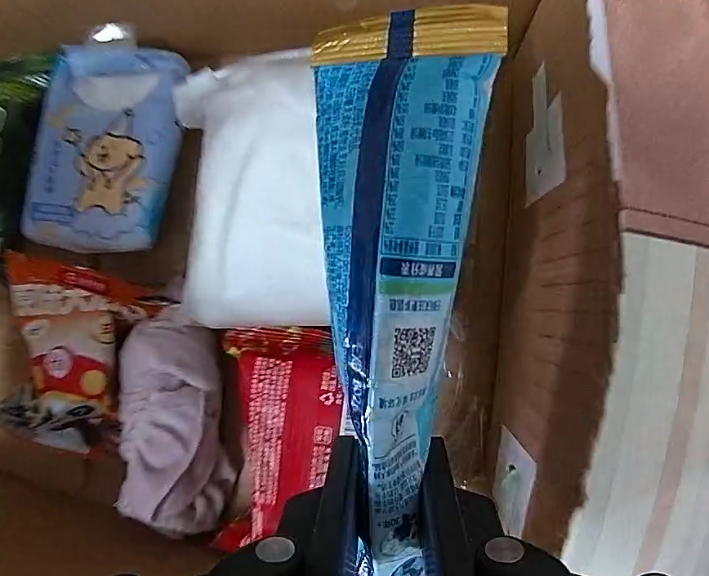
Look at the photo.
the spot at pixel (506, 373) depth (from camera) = 18.7 cm
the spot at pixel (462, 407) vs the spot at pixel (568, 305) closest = the spot at pixel (568, 305)
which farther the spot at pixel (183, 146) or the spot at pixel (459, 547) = the spot at pixel (183, 146)
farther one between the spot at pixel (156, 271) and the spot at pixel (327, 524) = the spot at pixel (156, 271)
